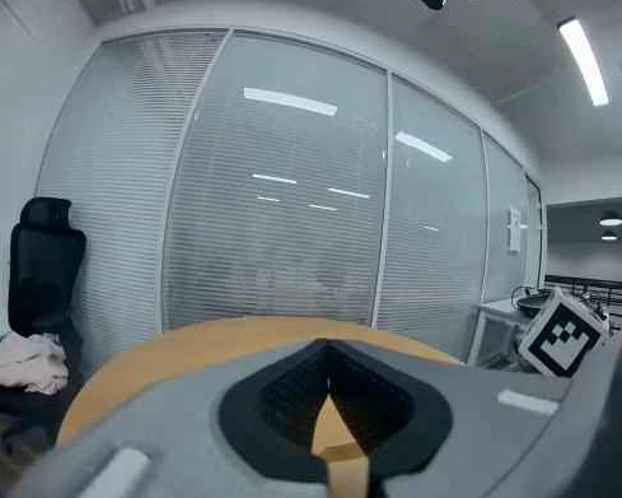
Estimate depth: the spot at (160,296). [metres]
It's 0.783 m away.
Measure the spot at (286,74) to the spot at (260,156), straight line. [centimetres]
The distance is about 57.2 cm.
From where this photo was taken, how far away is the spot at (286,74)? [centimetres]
That's 89.3 cm.
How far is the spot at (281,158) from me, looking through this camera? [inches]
About 35.7 in.
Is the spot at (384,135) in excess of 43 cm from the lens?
Yes.
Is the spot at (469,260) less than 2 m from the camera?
Yes.
